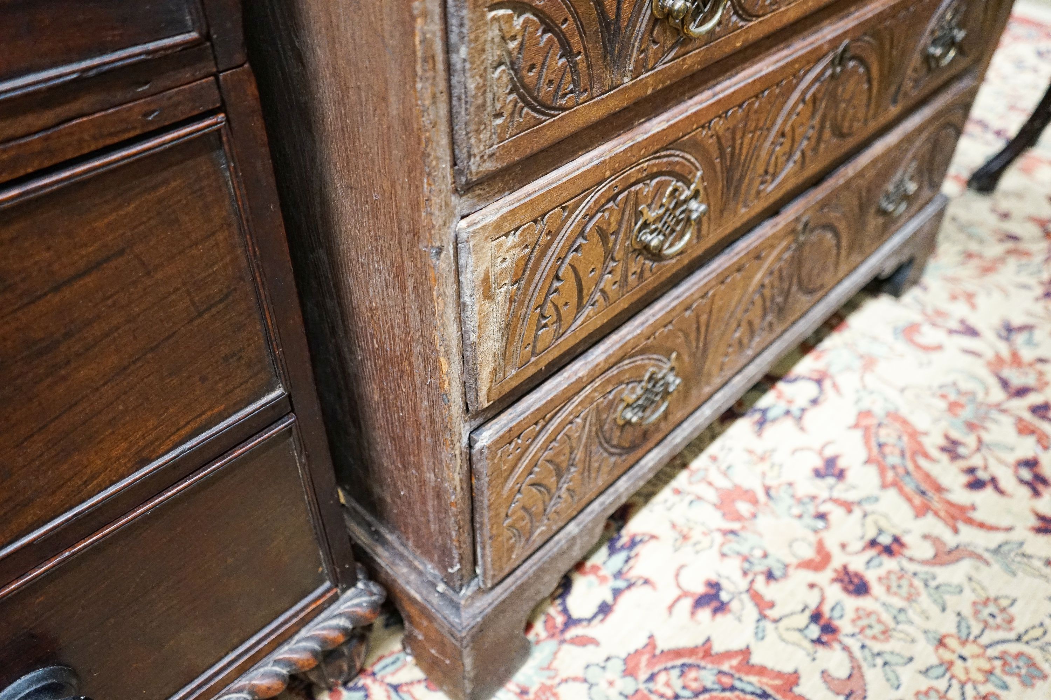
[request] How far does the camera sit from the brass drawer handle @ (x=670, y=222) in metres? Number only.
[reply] 0.981
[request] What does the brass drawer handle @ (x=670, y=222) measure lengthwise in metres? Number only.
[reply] 0.085
